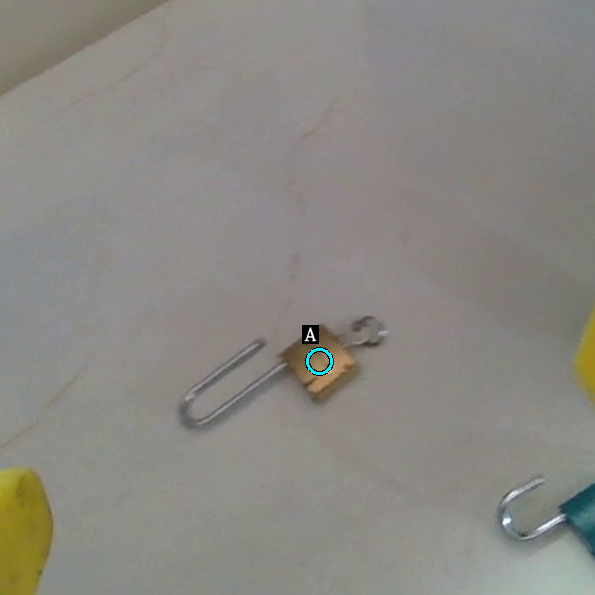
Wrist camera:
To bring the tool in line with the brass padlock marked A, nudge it left.
